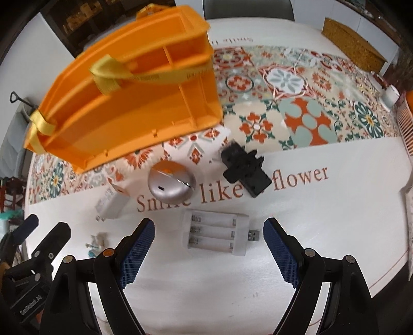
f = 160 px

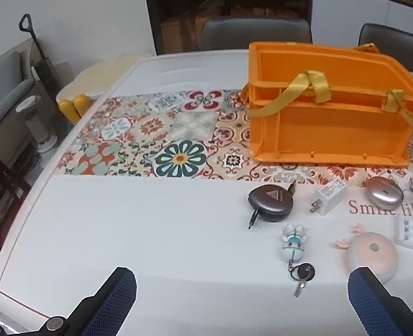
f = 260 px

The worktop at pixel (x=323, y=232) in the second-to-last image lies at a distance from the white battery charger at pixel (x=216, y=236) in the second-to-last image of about 14.1 centimetres.
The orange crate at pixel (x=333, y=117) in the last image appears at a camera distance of 33.6 centimetres.
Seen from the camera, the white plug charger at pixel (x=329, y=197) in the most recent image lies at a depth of 30.6 centimetres.
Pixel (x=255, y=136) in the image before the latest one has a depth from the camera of 21.0 centimetres.
